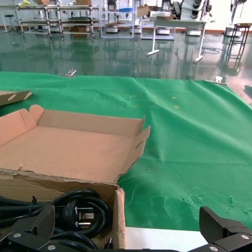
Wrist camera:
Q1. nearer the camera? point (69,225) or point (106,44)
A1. Point (69,225) is nearer.

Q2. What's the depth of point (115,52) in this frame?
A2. 3.50 m from the camera.

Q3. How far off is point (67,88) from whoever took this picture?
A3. I'd say 0.63 m.

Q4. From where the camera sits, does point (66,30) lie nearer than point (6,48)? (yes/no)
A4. no

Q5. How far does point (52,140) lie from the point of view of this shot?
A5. The camera is 0.39 m from point (52,140).

